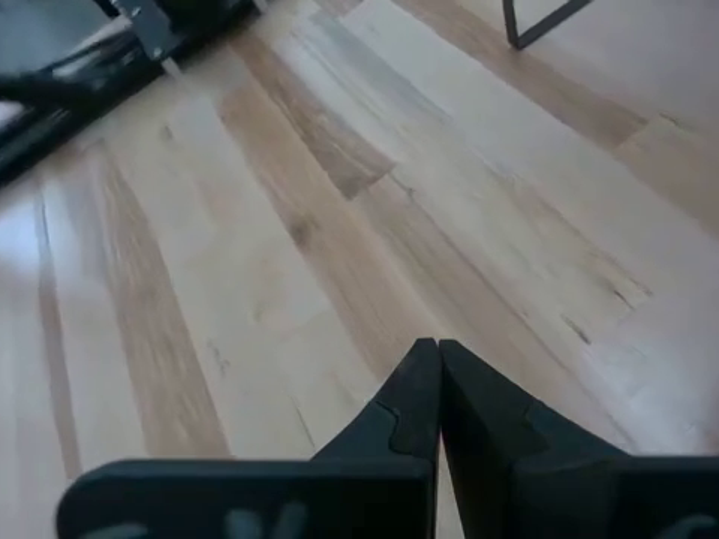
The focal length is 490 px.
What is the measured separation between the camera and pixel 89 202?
1.412 feet

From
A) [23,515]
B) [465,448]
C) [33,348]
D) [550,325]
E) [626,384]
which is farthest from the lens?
[33,348]

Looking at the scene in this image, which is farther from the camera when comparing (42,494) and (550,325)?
(42,494)

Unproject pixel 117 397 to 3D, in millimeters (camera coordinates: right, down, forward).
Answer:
(-150, 80, 312)

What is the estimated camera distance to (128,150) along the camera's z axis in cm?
45.0

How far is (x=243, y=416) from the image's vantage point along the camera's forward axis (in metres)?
0.271

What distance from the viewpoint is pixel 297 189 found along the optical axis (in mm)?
342

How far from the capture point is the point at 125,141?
1.504 feet

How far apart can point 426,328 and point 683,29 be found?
24.3 cm

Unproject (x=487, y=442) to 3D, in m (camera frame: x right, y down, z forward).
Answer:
(0.018, 0.024, 0.067)

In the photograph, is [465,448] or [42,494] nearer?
[465,448]

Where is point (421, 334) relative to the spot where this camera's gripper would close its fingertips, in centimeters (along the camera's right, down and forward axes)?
(1.5, 1.4, 14.5)

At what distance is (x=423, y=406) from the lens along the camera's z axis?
7.2 cm

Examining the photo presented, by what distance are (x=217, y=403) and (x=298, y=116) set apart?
22.1cm

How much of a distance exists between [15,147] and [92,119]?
3.12 inches

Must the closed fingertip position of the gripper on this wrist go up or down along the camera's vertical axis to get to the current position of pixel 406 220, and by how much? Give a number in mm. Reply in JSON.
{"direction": "up", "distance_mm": 49}

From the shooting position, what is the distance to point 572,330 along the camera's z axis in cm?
22.4

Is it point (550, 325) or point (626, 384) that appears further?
point (550, 325)

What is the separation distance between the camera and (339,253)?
30.0cm

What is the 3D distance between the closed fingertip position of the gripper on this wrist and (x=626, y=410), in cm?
13.9

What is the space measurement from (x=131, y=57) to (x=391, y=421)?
0.523 metres

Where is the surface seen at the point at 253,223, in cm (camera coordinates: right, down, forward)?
(-7.2, -3.1, 34.2)

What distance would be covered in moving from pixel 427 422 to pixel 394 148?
0.914 ft

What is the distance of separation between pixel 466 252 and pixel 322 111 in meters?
0.176

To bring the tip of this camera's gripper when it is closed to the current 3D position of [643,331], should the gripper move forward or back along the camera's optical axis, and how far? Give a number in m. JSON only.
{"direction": "forward", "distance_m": 0.104}

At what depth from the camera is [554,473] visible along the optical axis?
47 millimetres

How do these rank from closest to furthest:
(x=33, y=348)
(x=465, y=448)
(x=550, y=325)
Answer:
(x=465, y=448)
(x=550, y=325)
(x=33, y=348)
